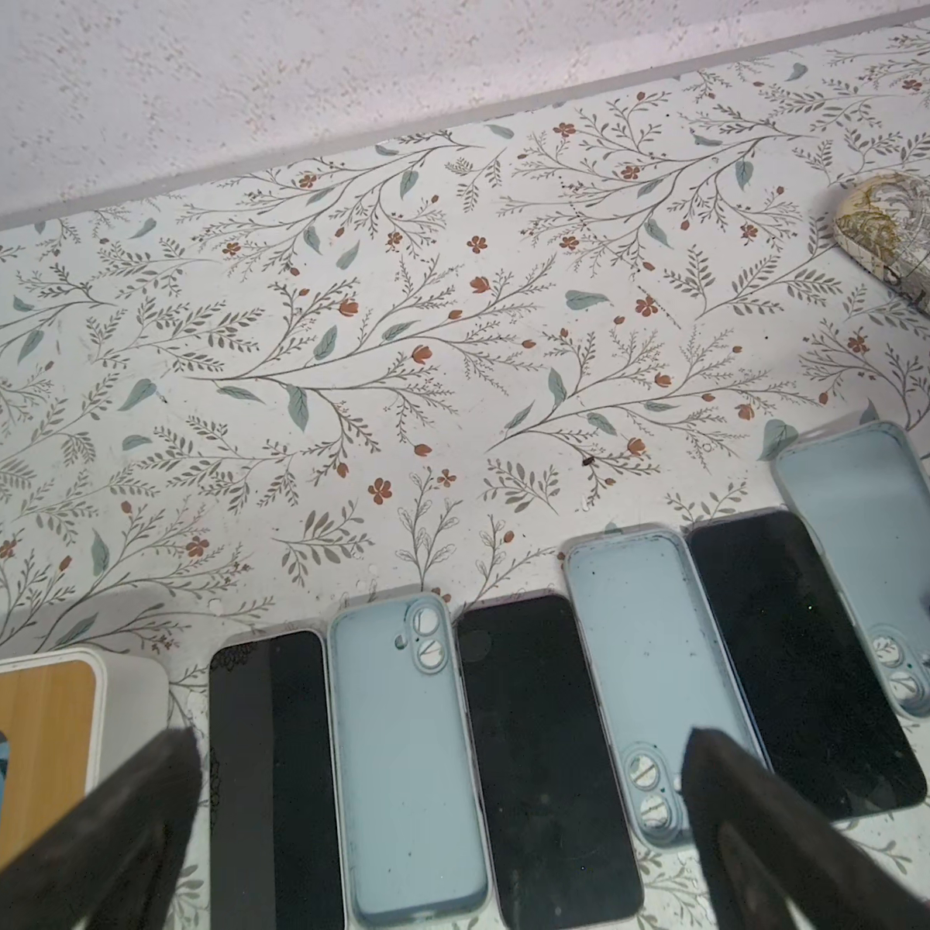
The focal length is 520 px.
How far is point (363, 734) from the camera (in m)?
0.29
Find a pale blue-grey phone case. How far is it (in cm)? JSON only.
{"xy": [409, 808], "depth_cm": 27.6}
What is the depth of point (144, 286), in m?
0.44
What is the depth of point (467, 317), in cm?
39.7
